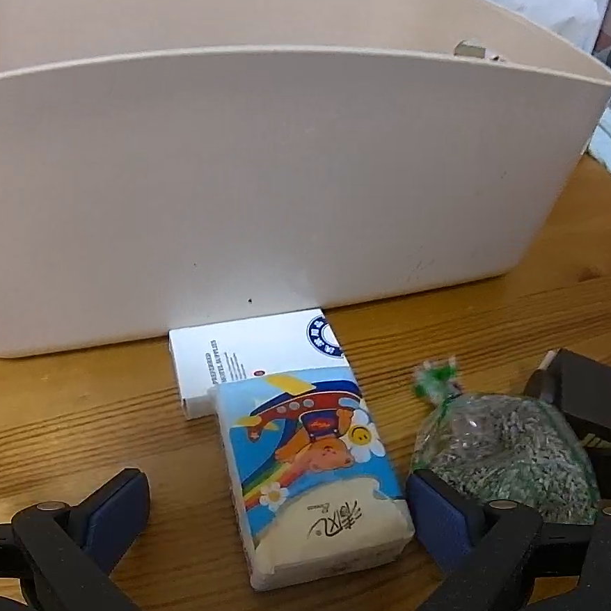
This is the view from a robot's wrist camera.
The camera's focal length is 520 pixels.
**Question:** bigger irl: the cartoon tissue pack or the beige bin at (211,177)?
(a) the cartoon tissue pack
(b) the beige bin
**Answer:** (b) the beige bin

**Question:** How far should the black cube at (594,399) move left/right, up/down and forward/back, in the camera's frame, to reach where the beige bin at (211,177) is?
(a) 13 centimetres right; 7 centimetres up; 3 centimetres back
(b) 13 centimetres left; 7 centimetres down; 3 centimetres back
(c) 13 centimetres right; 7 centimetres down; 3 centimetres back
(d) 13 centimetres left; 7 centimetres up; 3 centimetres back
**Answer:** (d) 13 centimetres left; 7 centimetres up; 3 centimetres back

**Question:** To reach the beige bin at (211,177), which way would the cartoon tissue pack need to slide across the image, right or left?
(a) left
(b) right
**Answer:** (a) left

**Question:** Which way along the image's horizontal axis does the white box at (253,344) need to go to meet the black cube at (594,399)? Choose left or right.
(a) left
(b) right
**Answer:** (b) right

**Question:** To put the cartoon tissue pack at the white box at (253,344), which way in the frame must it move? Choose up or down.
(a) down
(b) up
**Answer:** (b) up

